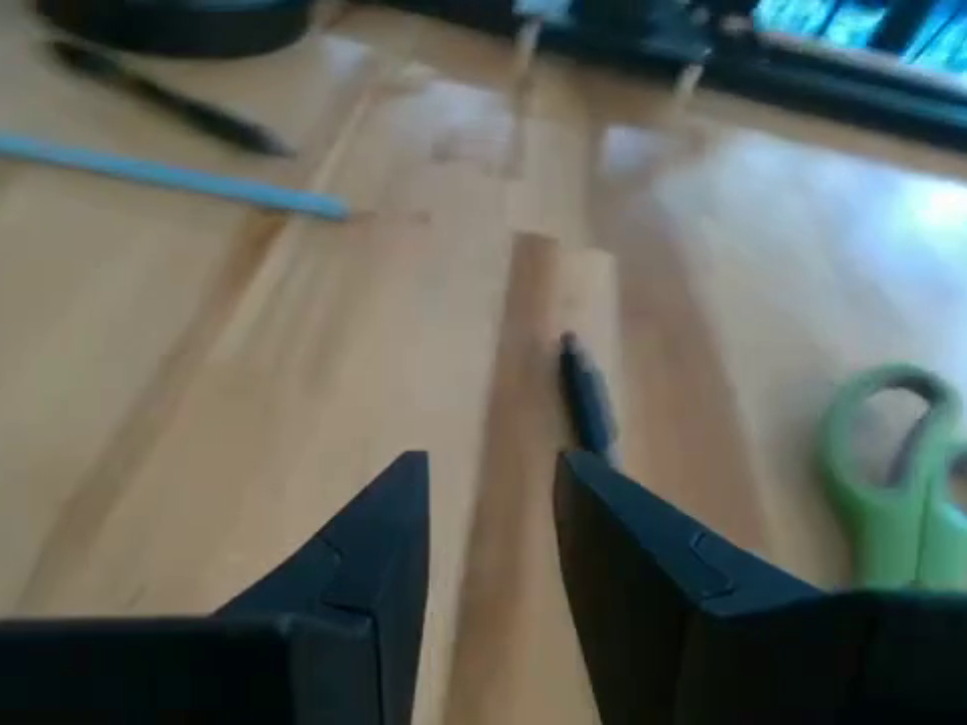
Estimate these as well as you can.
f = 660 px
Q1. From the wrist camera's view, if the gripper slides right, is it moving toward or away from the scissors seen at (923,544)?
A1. Toward

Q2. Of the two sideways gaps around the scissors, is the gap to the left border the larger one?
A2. Yes

